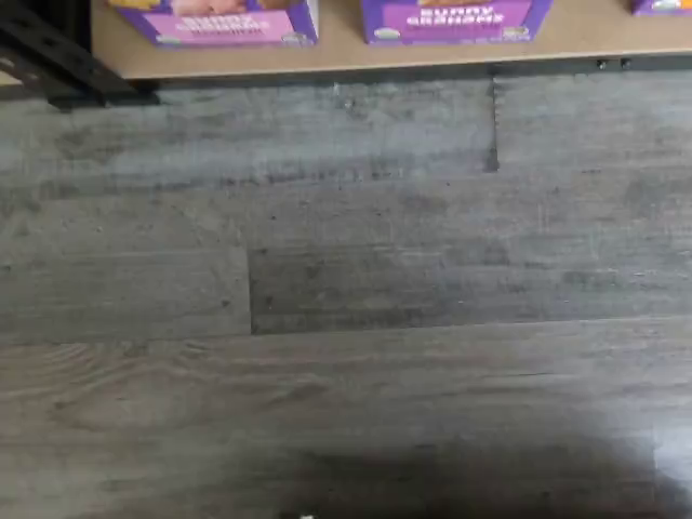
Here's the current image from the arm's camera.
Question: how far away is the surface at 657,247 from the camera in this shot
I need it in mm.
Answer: Its depth is about 602 mm.

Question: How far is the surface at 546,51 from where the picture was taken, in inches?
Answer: Depth: 21.5 in.

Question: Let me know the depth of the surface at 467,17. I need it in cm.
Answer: Estimated at 49.3 cm.

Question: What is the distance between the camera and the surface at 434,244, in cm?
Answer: 61.5 cm from the camera.

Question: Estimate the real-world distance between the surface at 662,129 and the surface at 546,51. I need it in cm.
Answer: About 14.6 cm apart.

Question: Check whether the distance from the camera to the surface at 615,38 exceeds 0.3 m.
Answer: yep

